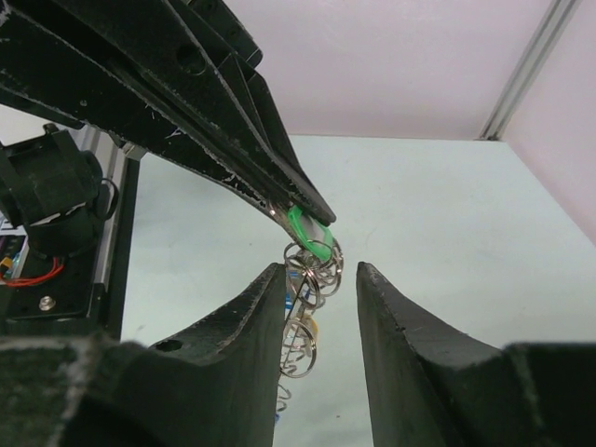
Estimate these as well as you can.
Pixel 498,198 is how far from pixel 39,169 in centimeters? Answer in a sentence.

That's roughly 65.3 cm.

Which of pixel 528,200 and pixel 39,169 is at the greater distance from the camera? Answer in a sentence.

Pixel 528,200 is further.

Quick one: depth of pixel 21,221 in centimeters? Tell me briefly.

Depth: 39.5 cm.

Does the camera see pixel 229,164 at a greater distance than pixel 65,111?

yes

Let me know the depth of pixel 498,198. Answer in centimeters. Tell me briefly.

Estimated at 67.3 cm.

